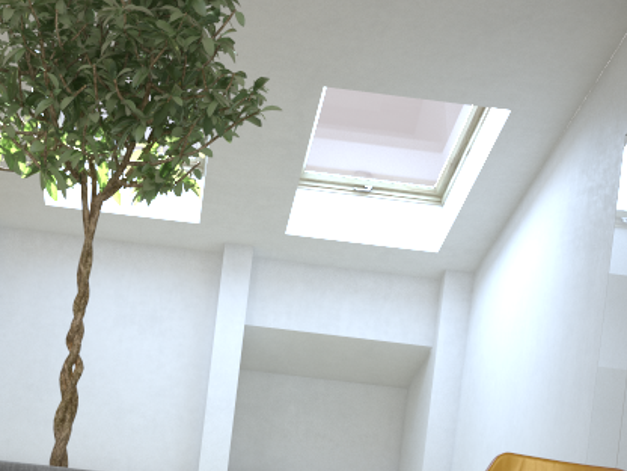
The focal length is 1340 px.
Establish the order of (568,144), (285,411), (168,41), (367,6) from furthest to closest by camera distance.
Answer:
(285,411)
(568,144)
(367,6)
(168,41)

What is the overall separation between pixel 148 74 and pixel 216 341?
622cm

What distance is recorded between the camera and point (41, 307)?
30.6 ft

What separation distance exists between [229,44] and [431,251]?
6.06 meters

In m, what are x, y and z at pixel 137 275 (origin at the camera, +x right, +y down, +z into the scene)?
(-1.24, 0.28, 9.42)

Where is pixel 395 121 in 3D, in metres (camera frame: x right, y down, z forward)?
(0.51, -0.70, 8.52)

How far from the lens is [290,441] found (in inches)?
404

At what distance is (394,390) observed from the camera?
1038 cm

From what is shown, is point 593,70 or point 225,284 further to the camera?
point 225,284

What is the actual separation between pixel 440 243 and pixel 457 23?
8.26ft

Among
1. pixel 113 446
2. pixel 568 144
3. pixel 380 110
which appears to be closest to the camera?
pixel 568 144

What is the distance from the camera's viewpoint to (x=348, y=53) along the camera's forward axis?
23.7 feet

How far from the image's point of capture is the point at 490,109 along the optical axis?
8.15m

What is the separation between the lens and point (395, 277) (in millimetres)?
9603

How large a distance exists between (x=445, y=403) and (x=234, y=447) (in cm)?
180

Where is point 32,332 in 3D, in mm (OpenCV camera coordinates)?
(-1983, 684, 9322)

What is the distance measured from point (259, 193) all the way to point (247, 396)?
220 cm

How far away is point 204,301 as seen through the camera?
31.0 ft

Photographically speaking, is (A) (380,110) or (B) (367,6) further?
(A) (380,110)

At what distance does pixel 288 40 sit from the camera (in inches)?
281

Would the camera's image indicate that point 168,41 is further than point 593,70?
No

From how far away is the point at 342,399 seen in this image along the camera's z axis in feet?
33.9

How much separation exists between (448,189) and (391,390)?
6.60ft
